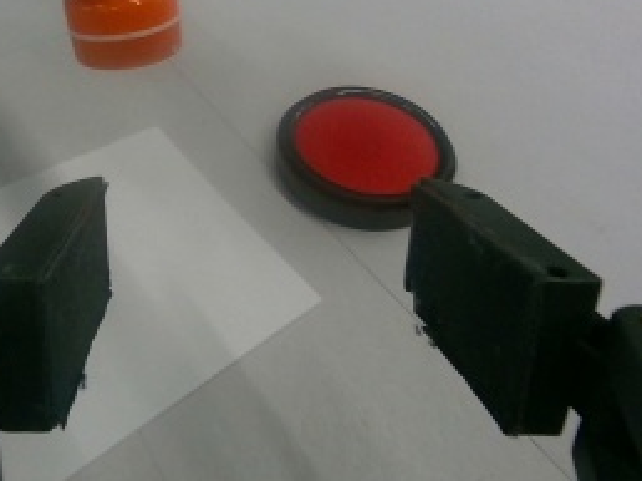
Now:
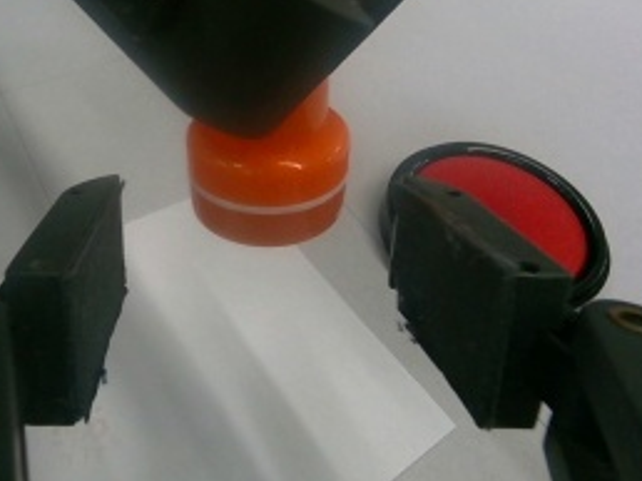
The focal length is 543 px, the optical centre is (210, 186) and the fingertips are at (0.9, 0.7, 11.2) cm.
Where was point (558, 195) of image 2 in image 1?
[427, 131]
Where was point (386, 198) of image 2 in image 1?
[277, 138]
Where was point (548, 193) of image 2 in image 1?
[420, 130]
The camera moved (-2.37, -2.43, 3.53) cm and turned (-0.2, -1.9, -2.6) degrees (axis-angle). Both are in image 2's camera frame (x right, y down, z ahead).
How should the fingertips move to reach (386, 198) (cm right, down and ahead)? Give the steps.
Same point in image 1: (277, 138)
Lens distortion: small
Without the rotation = (277, 138) rotated by (0.2, 1.9, 2.6) degrees = (298, 139)
Parallax in x = 298 − 386 = -88 px
Pixels from centre = 298 − 210 = 88 px
Depth = (focal length × move right − pixels from centre × move ahead) ÷ parallax = (543 × (-2.37) − 88 × 3.53) ÷ (-88) = (-1286.91 − 310.64) ÷ (-88) = -1597.55 ÷ (-88) = 18.2 cm
Right of the camera = (x − centre x) × depth ÷ focal length = (386 − 210) × 18.2 ÷ 543 = 5.9 cm
Down from the camera = (y − centre y) × depth ÷ focal length = (198 − 186) × 18.2 ÷ 543 = 0.4 cm
From the fingertips = (right, down, depth) − fingertips = (5.9, 0.4, 18.2) − (0.9, 0.7, 11.2) = (5.0, -0.3, 7.0) cm
Would the fingertips close on that exact spot? no
